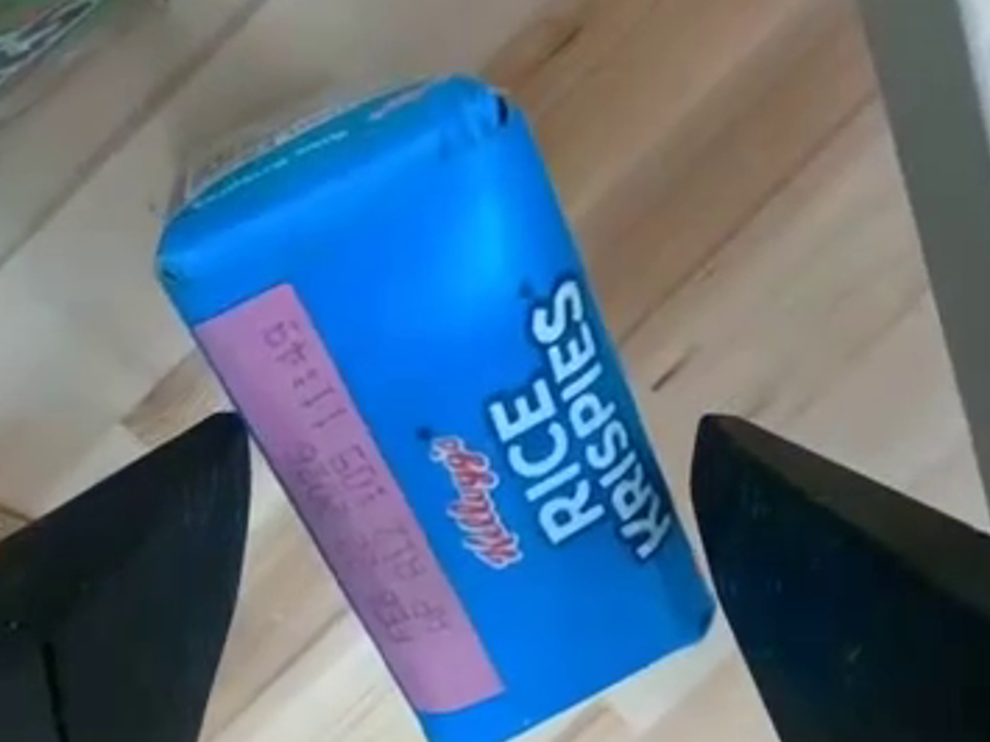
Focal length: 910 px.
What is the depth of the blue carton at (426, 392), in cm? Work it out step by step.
Real size ≈ 3.8 cm
Edge pixels: (272, 472), (597, 305)
Size in pixels = √((597 - 272)² + (472 - 305)²) = 365 px
Depth = focal length · real size / size in pixels = 910 · 3.8 / 365 = 9.5 cm
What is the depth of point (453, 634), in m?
0.100
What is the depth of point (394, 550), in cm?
9.7
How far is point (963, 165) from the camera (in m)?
0.077
